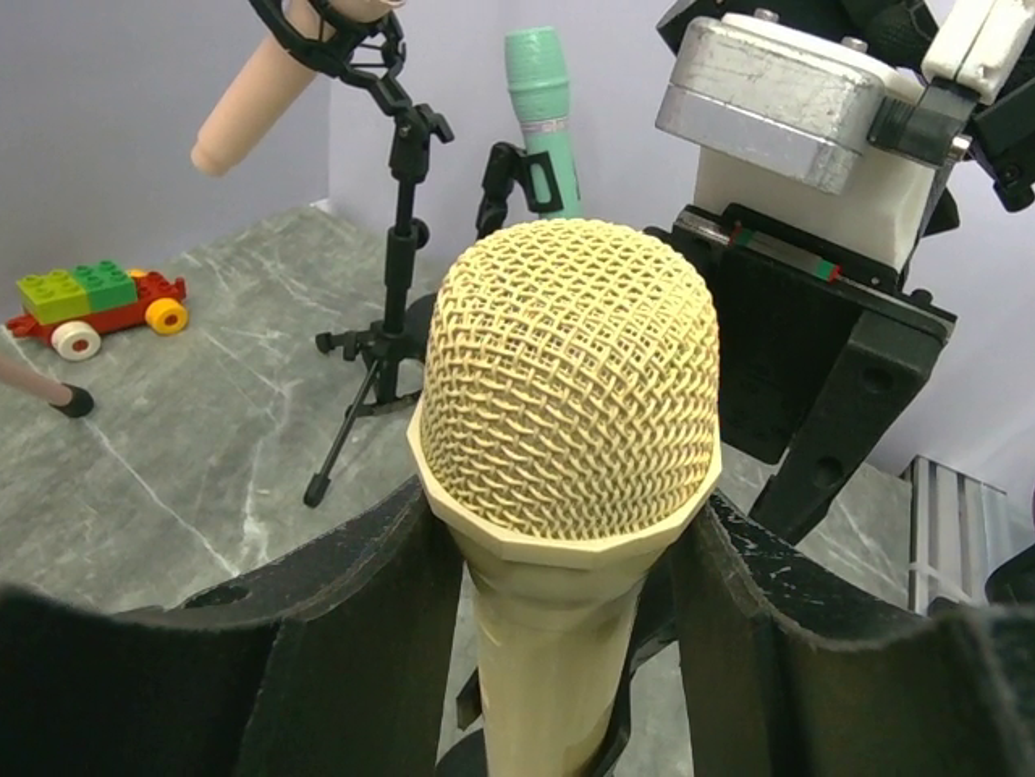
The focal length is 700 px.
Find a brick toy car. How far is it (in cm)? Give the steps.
Pixel: (91, 300)
Edge pixels: (88, 266), (101, 339)
Apparent span = sqrt((101 - 88)^2 + (339 - 266)^2) = 74 px
Physical span: about 5.5 cm
Distance = focal length * physical span / apparent span = 700 * 5.5 / 74 = 52.0 cm
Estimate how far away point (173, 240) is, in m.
0.63
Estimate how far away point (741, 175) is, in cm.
19.0
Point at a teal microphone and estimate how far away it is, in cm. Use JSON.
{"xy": [534, 55], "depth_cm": 48.6}
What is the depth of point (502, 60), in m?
0.66
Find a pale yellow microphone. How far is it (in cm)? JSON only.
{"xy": [561, 429], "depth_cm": 9.0}
